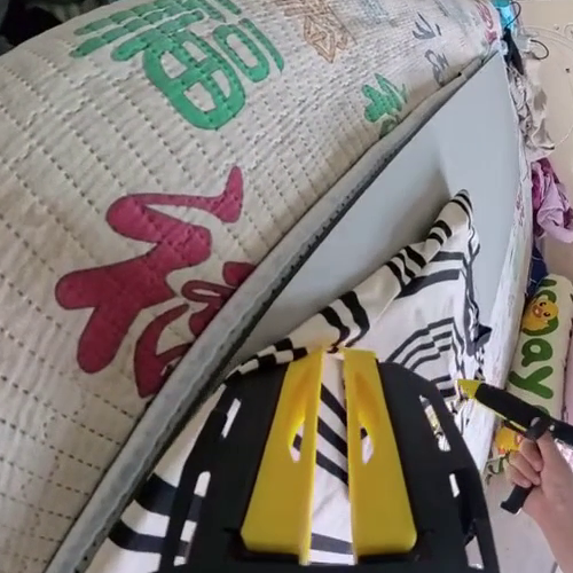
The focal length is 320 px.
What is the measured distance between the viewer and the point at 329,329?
144mm

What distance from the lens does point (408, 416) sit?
8.2cm

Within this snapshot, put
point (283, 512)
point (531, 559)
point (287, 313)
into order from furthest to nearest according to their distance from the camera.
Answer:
point (531, 559) → point (287, 313) → point (283, 512)

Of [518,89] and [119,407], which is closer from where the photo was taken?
[119,407]

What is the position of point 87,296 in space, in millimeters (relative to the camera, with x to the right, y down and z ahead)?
(-64, 1, 95)

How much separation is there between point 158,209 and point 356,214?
10.4 centimetres

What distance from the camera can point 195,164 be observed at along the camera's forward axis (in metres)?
0.121

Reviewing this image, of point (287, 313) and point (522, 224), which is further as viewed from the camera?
point (522, 224)

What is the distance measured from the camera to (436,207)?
259mm

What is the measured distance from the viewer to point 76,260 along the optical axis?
0.302 ft

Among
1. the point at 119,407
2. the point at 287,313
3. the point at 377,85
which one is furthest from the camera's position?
the point at 377,85

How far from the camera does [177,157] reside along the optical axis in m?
0.116

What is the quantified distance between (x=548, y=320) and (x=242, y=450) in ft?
4.401

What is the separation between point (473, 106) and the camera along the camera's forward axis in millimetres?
363

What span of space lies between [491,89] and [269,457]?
0.674 metres

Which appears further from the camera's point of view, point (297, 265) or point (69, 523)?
point (297, 265)

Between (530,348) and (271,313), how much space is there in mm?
1213

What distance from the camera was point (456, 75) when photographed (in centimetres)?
35.3

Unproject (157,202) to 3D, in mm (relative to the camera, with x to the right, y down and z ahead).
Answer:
(-46, -31, 112)

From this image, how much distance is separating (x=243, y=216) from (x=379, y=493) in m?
0.116

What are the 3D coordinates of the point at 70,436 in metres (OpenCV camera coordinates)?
(-0.073, 0.045, 0.086)

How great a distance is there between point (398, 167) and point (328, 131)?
2.33 inches

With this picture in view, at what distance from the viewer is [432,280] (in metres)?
0.234
